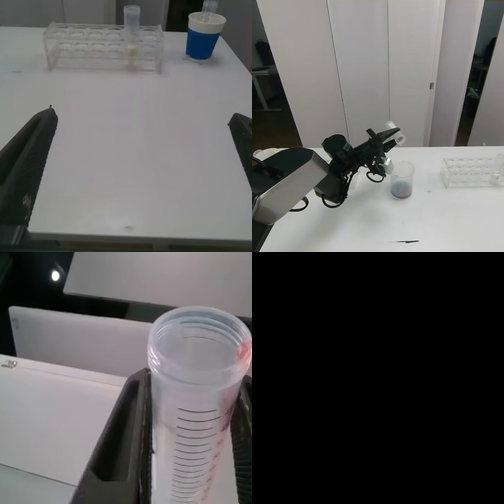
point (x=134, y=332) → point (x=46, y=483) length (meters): 0.70
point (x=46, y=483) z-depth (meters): 1.28
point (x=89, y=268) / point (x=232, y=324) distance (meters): 1.66
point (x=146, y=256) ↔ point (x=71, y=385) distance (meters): 0.91
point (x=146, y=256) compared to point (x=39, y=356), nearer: point (x=39, y=356)
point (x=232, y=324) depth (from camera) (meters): 0.11
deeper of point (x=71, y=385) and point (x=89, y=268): point (x=89, y=268)
